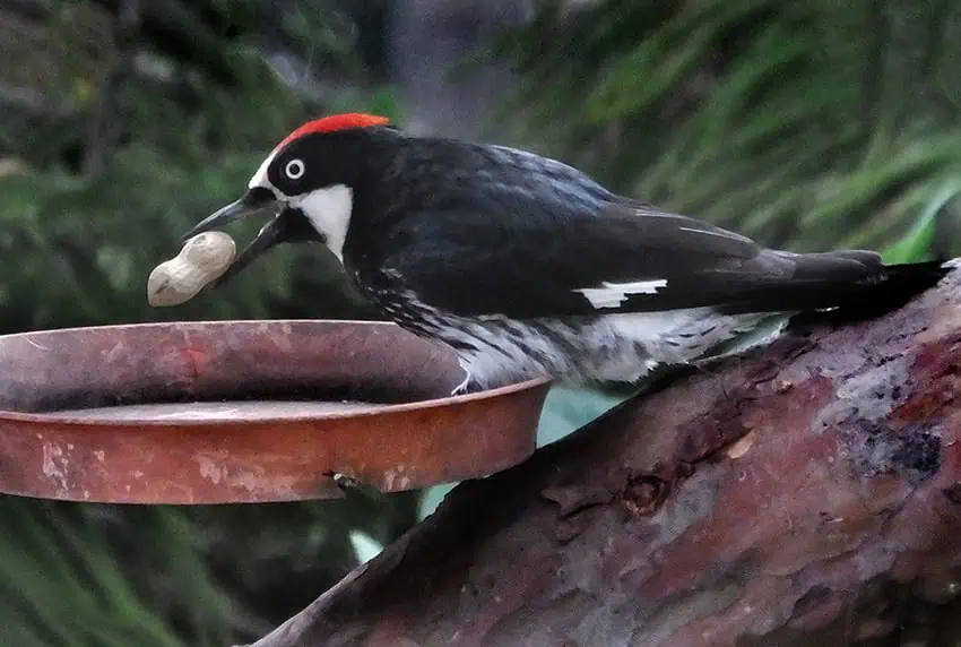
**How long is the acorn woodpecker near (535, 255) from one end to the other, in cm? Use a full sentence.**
Measured along its longest side, the acorn woodpecker near (535, 255) is about 20.0 cm.

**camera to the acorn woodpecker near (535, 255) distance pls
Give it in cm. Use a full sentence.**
From the lens, the acorn woodpecker near (535, 255) is about 42.7 cm away.

